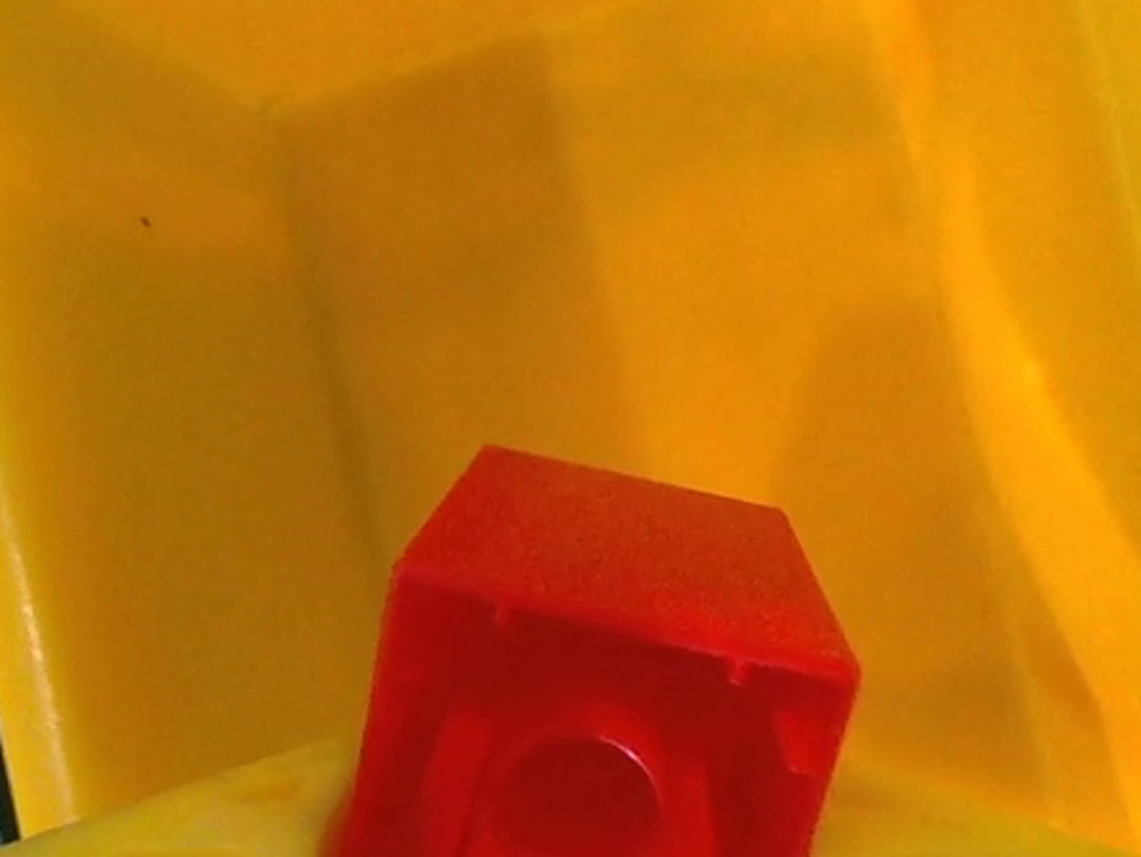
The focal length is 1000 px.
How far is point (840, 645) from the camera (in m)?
0.071
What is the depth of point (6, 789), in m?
0.099
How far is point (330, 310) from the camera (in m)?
0.168
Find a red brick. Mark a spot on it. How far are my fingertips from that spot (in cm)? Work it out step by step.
Where the fingertips would meet: pixel (566, 794), depth ~ 9.3 cm
Red brick: pixel (599, 731), depth ~ 7.0 cm
Forward = object depth - fingertip depth = 7.0 - 9.3 = -2.3 cm
Right of the fingertips ~ 0.2 cm
Down from the fingertips ~ -1.3 cm
Total distance = sqrt(forward**2 + right**2 + down**2) = sqrt((-2.3)**2 + 0.2**2 + (-1.3)**2) = 2.6 cm
